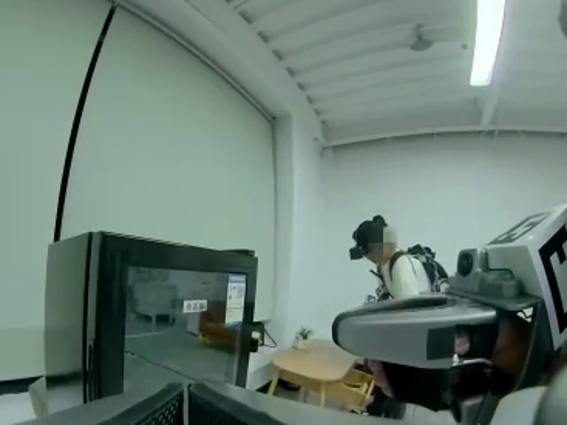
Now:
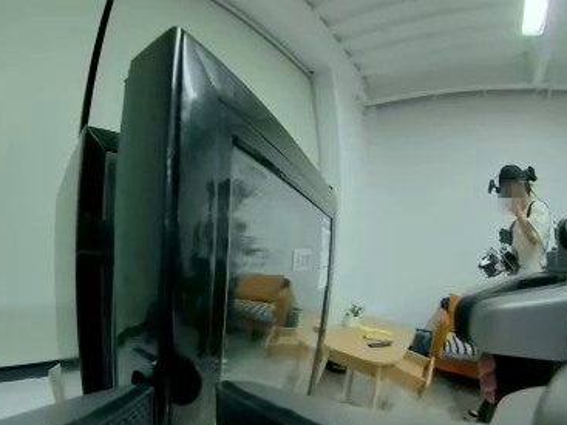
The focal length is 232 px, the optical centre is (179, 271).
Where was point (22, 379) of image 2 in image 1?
[1, 394]
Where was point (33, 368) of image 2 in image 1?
[11, 384]
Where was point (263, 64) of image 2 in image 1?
[229, 111]
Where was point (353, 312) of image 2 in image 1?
[302, 336]
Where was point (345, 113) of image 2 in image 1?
[302, 154]
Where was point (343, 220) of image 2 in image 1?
[296, 251]
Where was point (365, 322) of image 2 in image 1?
[313, 344]
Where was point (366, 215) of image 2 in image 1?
[319, 246]
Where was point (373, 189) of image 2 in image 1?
[326, 222]
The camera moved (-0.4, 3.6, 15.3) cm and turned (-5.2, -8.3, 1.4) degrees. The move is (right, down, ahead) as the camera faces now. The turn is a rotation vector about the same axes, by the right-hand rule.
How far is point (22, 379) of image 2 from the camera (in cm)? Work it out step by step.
Match in image 1: (1, 394)
Lens distortion: too large to triangulate
Estimated depth ≈ 74.4 cm
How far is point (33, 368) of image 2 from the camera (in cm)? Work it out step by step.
Match in image 1: (11, 384)
Lens distortion: too large to triangulate
Estimated depth ≈ 76.1 cm
